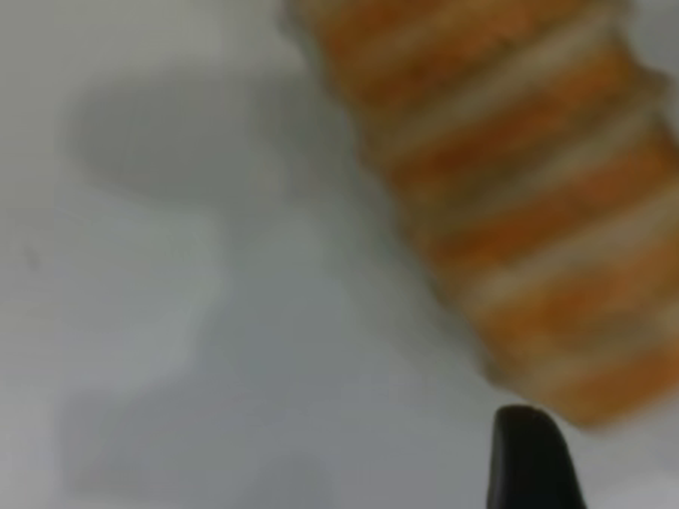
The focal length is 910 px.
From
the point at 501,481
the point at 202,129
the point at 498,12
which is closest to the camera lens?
the point at 501,481

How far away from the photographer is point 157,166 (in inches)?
8.67

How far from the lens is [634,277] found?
18.9 cm

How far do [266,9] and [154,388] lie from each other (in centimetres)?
9.5

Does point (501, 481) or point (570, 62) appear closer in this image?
point (501, 481)

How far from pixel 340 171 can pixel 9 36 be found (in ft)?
0.270

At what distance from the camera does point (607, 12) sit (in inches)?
7.51

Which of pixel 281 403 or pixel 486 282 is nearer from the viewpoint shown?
pixel 486 282

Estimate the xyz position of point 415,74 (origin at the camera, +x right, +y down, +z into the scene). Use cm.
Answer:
(1.5, -3.7, 18.6)

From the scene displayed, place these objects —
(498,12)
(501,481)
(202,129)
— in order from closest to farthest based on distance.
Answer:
(501,481) < (498,12) < (202,129)

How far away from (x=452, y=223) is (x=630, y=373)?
4.8 centimetres

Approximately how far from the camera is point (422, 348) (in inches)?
9.02

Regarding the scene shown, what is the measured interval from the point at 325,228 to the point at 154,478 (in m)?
0.075

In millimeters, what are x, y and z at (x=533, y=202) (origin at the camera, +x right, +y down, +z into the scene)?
(39, -11, 186)

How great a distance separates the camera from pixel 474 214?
0.190 m

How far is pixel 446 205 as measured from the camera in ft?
0.628

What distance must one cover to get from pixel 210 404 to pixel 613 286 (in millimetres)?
101

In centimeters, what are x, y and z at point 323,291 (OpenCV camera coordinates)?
(-0.4, 0.9, 22.6)

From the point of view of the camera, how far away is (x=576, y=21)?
18.7cm

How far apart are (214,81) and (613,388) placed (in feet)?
0.377

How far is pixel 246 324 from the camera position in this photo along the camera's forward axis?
0.225m

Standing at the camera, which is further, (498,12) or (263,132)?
(263,132)

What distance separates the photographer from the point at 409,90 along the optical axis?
187mm
